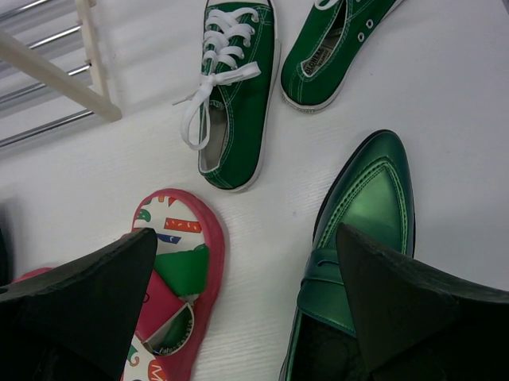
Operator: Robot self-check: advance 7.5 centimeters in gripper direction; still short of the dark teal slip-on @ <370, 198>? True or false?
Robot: True
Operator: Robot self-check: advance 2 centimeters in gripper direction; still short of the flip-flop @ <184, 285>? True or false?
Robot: True
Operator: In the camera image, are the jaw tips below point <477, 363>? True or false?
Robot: False
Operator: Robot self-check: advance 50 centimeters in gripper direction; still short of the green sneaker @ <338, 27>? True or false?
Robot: False
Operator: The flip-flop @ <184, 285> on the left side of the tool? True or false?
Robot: True
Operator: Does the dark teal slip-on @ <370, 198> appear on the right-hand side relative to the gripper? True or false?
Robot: True
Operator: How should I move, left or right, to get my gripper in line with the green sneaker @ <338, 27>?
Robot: Right
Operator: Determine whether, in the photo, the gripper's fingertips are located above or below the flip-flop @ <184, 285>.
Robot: Above
